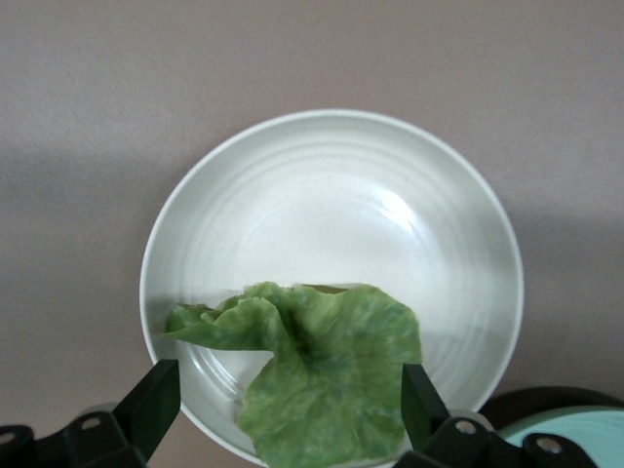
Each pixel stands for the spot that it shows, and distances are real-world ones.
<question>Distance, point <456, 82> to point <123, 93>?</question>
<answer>Around 7.1 inches.</answer>
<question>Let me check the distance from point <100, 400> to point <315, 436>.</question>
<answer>5.2 inches or so.</answer>
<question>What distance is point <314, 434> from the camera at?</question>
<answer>I'd say 8.4 inches.</answer>
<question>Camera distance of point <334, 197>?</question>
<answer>The depth is 8.1 inches.</answer>
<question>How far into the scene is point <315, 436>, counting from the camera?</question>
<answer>Roughly 8.4 inches.</answer>
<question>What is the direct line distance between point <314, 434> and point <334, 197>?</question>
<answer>Approximately 5.3 inches.</answer>
